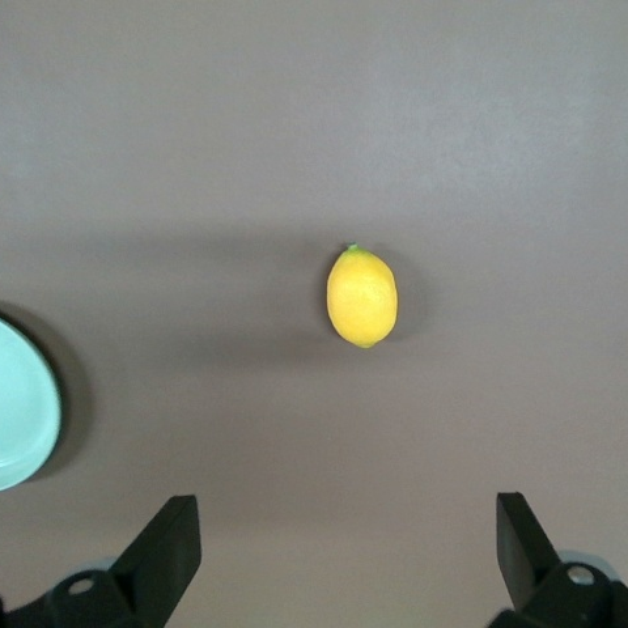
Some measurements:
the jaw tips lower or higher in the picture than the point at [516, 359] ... lower
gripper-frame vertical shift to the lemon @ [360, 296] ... up by 0.046 m
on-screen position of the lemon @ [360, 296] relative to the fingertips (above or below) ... above
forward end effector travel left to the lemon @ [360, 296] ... 0.265 m
